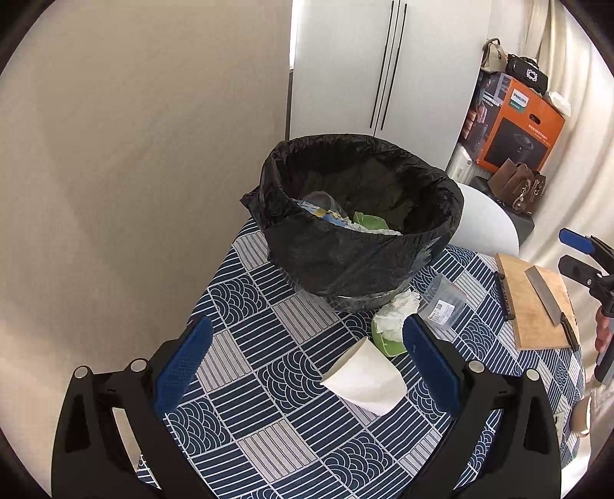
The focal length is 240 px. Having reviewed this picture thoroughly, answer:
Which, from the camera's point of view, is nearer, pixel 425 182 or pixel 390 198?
pixel 425 182

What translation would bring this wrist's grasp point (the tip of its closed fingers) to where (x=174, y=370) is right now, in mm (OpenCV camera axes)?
(-48, 9, -62)

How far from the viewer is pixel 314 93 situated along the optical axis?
42.83 inches

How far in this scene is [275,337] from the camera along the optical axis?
0.315 metres

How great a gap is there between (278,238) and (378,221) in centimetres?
23.2

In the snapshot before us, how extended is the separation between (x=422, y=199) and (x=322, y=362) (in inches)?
10.67

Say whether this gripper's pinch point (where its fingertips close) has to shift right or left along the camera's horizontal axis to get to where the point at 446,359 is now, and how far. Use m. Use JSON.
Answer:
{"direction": "right", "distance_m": 0.053}

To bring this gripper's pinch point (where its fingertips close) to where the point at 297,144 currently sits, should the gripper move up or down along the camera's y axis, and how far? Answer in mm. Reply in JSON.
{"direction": "up", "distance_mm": 186}

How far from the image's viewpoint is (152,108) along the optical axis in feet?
1.052

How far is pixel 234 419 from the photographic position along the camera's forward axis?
0.767 feet

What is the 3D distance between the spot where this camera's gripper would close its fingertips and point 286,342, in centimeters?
20.6

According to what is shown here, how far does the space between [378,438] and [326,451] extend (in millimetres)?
71

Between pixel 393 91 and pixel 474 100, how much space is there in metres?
0.499

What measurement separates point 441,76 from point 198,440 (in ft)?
5.075

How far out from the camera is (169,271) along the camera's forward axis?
0.523m

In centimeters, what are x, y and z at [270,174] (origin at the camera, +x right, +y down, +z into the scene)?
(-4.0, -8.3, 24.9)

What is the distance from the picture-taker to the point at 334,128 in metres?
1.230

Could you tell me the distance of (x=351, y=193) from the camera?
421mm

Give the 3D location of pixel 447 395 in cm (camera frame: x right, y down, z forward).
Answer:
(5.0, 5.2, 6.1)

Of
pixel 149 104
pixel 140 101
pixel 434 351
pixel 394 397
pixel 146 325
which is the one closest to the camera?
pixel 434 351

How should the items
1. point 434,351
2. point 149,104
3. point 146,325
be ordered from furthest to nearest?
point 146,325 → point 149,104 → point 434,351

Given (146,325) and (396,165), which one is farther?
(146,325)

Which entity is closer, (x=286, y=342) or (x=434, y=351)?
(x=434, y=351)

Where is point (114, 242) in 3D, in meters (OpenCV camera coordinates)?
(-0.349, -0.014, 0.325)

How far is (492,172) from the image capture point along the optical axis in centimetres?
90.2

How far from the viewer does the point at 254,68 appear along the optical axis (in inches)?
25.28

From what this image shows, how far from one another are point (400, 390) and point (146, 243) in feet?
1.716
